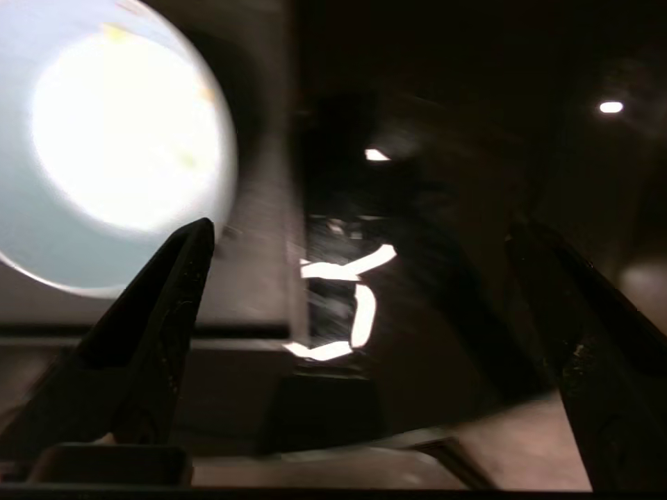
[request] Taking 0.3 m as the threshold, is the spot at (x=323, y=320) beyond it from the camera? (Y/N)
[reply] N
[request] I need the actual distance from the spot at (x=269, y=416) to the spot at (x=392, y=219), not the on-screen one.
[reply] 0.131 m
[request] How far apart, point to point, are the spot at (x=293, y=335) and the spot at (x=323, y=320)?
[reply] 0.018 m
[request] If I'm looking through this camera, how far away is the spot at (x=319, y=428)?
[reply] 0.253 m
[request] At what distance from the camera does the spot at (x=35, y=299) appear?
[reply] 0.231 m
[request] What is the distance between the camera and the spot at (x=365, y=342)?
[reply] 0.238 m
